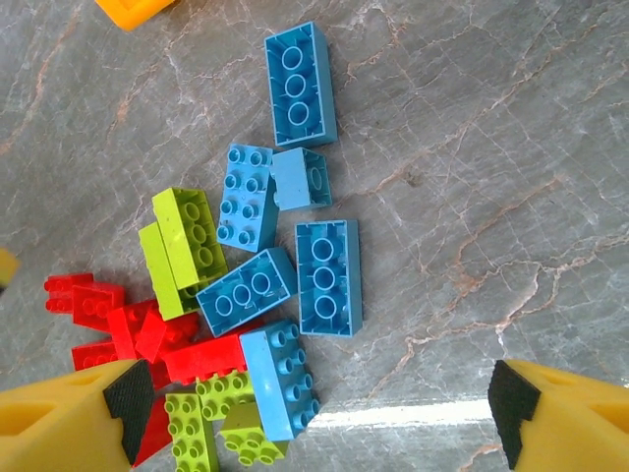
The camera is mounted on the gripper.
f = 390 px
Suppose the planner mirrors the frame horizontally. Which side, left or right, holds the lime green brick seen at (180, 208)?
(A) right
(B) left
A
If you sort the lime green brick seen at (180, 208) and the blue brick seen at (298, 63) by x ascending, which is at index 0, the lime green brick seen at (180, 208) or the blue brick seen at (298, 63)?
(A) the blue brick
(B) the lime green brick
B
